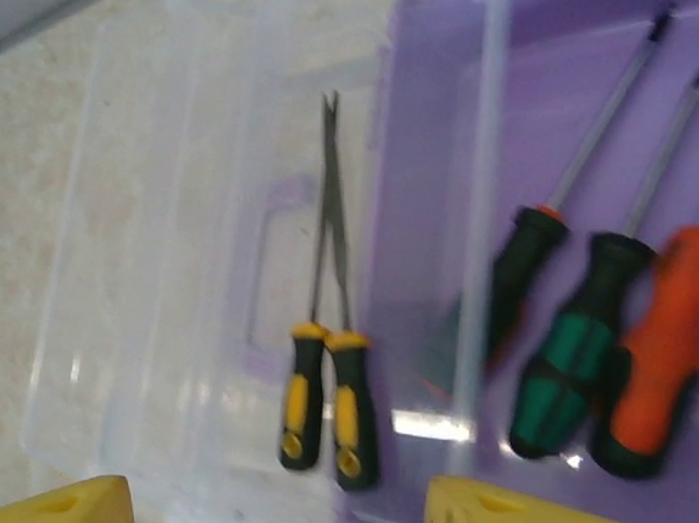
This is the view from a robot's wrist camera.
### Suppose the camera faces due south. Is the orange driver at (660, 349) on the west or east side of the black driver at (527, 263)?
west

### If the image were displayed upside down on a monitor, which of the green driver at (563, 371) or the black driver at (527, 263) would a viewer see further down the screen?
the black driver

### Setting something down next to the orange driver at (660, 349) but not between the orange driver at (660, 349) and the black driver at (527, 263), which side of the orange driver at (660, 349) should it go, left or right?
right

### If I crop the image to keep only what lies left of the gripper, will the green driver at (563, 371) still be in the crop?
no

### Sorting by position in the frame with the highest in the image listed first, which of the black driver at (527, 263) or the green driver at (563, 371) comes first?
the black driver

